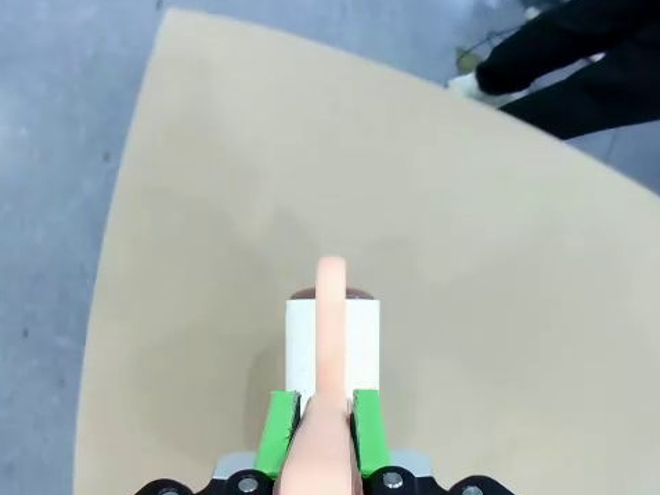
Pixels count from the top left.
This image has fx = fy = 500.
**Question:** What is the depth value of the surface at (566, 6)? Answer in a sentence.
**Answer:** The distance from the camera to the surface at (566, 6) comes out to 95.9 cm.

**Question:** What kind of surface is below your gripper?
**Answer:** It is a plain tan surface with a curved edge, above a grey floor.

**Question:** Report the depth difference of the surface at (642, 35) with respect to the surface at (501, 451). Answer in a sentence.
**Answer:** The extra depth of the surface at (642, 35) over the surface at (501, 451) is 47.6 cm.

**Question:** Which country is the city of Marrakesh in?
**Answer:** Marrakesh is in Morocco.

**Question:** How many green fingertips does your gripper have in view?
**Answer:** Two green fingertips.

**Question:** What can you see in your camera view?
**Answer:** I can see my gripper with green fingertips, a white roller with a pink handle, a tan surface, a grey floor and someone's legs in dark trousers.

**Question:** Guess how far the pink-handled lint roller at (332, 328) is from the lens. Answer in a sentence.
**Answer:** The depth at the pink-handled lint roller at (332, 328) is 16.8 cm.

